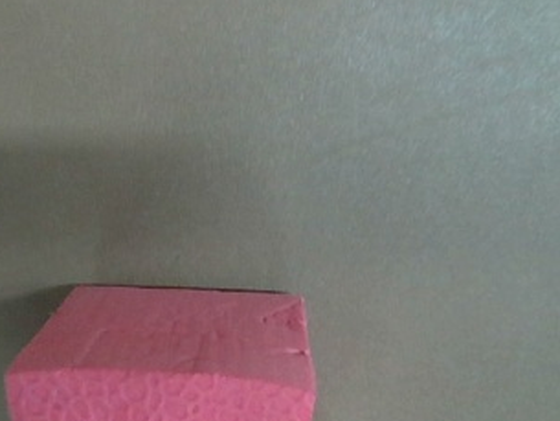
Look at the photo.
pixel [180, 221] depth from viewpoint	0.19 m
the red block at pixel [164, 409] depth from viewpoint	0.13 m
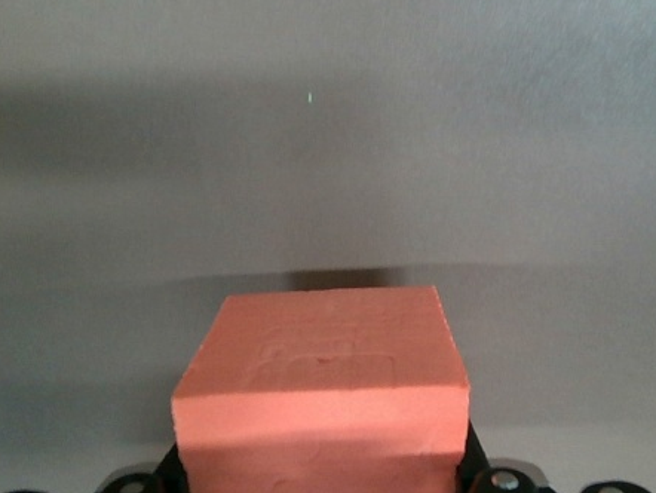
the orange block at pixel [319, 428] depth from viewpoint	0.12 m
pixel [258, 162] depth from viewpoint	0.19 m
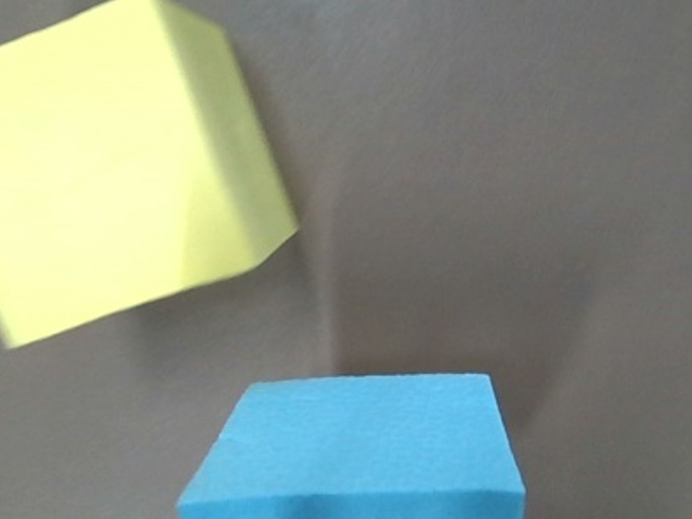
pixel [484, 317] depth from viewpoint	0.21 m
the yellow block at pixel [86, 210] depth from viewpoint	0.15 m
